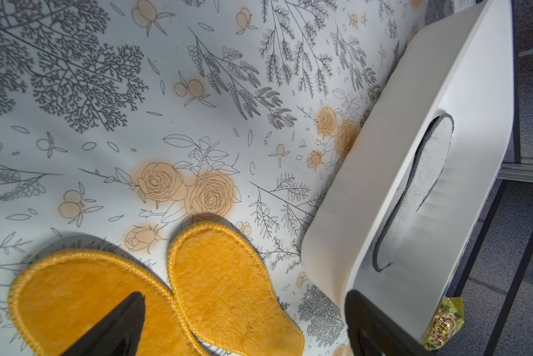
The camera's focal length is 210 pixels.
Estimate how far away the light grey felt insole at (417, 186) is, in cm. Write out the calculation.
True size: about 25.6 cm
Endpoints: (379, 271), (449, 115)
Size in the image = sqrt((449 - 379)^2 + (271 - 115)^2) = 171 px
Depth = focal length * true size / size in the image = 210 * 25.6 / 171 = 31.4 cm
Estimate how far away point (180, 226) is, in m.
0.161
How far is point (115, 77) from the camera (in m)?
0.123
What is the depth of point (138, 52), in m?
0.126
